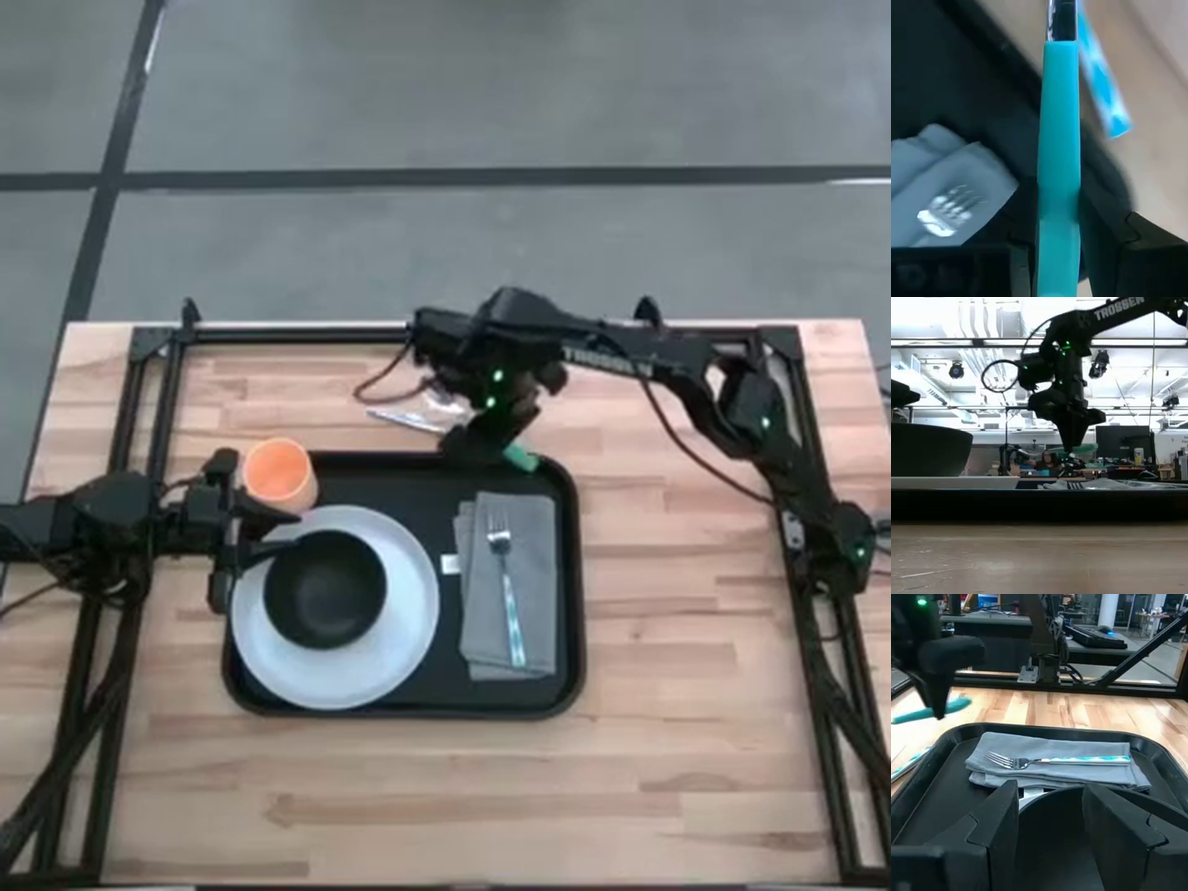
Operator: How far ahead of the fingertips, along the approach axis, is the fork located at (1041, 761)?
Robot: The fork located at (1041, 761) is 25.8cm ahead.
